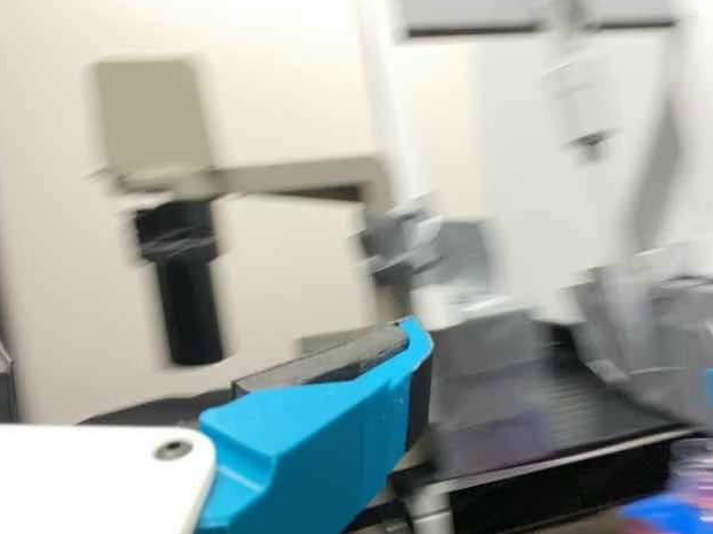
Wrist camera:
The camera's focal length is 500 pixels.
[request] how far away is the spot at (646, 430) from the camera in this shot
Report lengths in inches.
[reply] 16.3 in
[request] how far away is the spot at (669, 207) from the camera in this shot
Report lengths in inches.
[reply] 19.3 in
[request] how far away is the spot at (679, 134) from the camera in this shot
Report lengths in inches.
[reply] 18.6 in
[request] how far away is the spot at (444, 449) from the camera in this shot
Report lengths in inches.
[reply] 13.9 in
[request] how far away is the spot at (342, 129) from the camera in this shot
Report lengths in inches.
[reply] 36.5 in
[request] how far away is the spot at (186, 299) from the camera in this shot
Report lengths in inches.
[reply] 12.9 in
